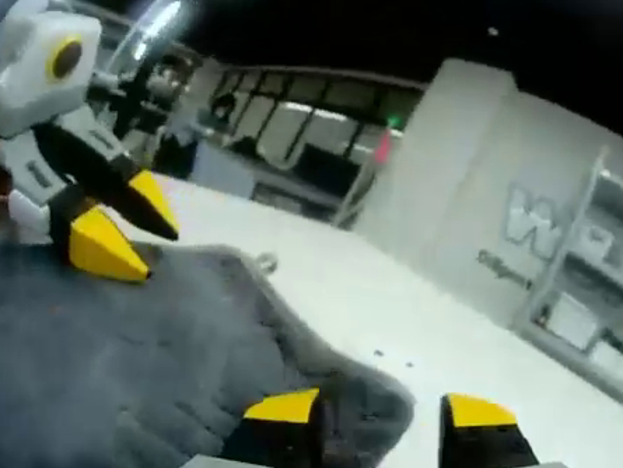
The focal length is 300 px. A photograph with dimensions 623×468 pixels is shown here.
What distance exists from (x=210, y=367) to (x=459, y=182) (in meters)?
2.50

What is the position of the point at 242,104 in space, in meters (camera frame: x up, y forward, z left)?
(2.442, 5.194, 1.384)

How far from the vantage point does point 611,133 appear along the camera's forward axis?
1.50m

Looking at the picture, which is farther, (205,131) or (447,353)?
(205,131)

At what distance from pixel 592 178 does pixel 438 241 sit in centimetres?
144.1

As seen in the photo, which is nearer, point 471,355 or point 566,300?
point 471,355

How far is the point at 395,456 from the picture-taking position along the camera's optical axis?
134mm

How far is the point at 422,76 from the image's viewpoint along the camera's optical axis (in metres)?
3.18

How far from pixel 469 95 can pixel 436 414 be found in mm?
2810

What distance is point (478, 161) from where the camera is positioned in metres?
2.30

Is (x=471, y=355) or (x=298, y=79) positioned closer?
(x=471, y=355)

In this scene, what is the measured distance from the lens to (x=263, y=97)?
488.9 cm

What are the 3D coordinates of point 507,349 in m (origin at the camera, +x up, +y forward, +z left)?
(-0.220, 0.447, -0.368)

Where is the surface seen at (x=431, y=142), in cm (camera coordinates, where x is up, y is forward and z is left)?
(83.6, 239.7, -102.9)

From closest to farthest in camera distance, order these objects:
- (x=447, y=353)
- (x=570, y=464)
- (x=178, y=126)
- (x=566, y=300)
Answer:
(x=570, y=464) < (x=447, y=353) < (x=566, y=300) < (x=178, y=126)

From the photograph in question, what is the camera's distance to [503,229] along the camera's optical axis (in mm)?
2096

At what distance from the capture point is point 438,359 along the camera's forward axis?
0.967 ft

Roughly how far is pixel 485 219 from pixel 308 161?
223.7 centimetres

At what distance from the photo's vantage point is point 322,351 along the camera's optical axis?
0.460ft

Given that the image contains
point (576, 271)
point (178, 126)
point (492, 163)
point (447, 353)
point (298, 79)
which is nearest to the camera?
point (447, 353)

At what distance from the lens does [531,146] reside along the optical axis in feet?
6.59

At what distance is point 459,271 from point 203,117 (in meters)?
2.77

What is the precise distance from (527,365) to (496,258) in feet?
6.66
